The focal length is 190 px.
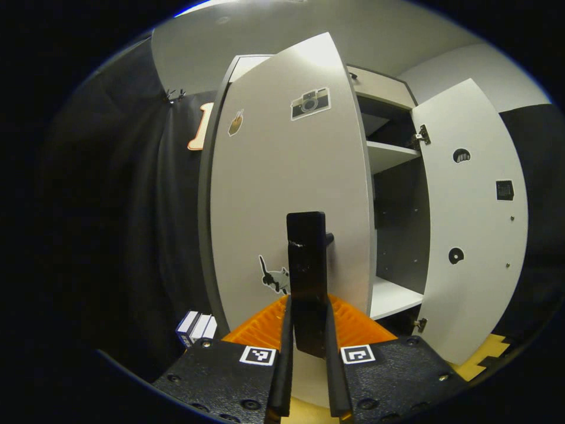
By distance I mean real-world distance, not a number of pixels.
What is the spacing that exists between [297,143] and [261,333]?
16.3 cm

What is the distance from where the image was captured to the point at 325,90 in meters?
0.141

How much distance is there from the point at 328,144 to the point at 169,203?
0.703m

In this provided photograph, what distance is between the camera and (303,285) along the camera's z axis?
111 mm

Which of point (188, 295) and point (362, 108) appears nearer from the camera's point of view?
point (362, 108)

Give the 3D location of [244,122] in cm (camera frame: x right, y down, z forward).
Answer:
(-4.9, -12.3, 20.3)

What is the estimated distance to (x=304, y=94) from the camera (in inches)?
6.08

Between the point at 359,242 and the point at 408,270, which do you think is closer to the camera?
the point at 359,242

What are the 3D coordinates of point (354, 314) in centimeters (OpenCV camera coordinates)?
(4.4, 7.6, 9.9)

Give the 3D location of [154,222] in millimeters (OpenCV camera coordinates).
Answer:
(-517, 43, 628)

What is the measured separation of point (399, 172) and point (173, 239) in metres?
0.824

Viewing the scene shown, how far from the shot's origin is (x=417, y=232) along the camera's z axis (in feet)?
1.301

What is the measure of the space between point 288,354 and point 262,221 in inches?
5.05

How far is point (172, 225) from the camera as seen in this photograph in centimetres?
64.5

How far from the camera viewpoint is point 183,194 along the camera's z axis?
0.661 meters

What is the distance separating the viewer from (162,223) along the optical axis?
0.636 m

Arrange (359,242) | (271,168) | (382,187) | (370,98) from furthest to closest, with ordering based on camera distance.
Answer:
(382,187) → (370,98) → (271,168) → (359,242)

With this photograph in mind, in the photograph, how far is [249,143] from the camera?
0.192 metres

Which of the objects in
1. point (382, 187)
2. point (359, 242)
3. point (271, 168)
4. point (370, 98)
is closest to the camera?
point (359, 242)

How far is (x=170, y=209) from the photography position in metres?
0.648

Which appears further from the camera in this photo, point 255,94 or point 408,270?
point 408,270

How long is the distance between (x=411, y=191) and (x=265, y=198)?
1.430 ft

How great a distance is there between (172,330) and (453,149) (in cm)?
112.7
